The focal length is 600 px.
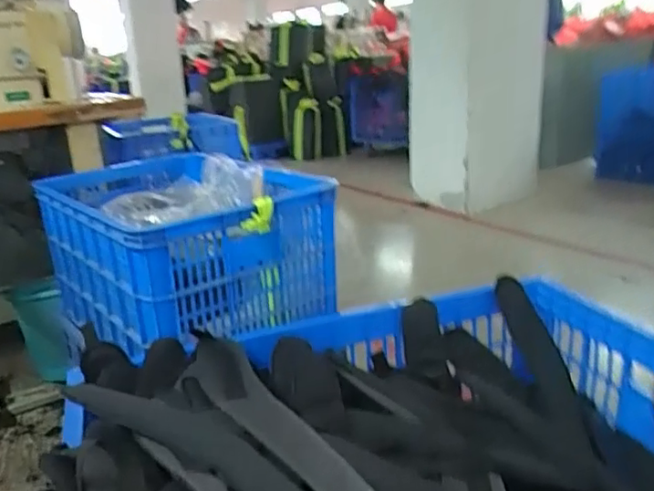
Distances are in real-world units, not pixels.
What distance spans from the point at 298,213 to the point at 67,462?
60.6 cm

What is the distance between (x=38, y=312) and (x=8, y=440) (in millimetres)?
320

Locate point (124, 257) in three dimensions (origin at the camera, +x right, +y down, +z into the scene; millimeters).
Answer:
(-326, 20, 948)

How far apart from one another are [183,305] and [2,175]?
2.874ft

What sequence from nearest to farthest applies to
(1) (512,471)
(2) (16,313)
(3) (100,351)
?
(1) (512,471), (3) (100,351), (2) (16,313)

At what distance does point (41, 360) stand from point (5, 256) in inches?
13.25

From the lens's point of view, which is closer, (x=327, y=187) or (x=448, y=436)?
(x=448, y=436)

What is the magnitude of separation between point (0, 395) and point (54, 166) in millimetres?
603

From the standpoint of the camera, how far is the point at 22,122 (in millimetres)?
1330

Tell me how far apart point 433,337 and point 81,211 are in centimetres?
66.6

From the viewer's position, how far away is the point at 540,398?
1.089 meters

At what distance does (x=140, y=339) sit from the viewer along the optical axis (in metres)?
0.999

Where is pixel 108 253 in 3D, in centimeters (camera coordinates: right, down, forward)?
(-37.3, 1.3, 100.4)

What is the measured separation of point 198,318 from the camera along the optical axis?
98.6cm

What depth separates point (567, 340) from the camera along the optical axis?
105.0 cm

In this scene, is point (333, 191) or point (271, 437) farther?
point (333, 191)

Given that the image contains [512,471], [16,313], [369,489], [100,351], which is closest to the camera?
[369,489]

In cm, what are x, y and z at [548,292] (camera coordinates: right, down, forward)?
(39.3, 8.4, 109.2)

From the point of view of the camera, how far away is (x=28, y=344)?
5.252ft

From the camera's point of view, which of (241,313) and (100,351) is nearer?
(100,351)

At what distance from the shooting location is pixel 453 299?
1076 mm

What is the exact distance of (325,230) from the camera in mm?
1139

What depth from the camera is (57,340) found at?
5.097ft
